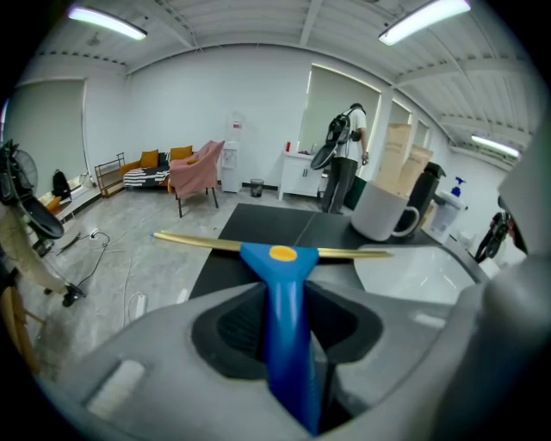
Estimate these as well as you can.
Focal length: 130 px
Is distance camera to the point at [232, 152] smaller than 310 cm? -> Yes
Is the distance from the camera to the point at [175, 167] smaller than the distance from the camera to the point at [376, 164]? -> Yes
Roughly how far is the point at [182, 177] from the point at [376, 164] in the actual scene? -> That's roughly 350 cm.
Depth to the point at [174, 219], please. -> Maybe 131 cm.
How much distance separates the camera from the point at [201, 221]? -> 138 cm, roughly.
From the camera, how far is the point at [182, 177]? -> 124 cm or so.
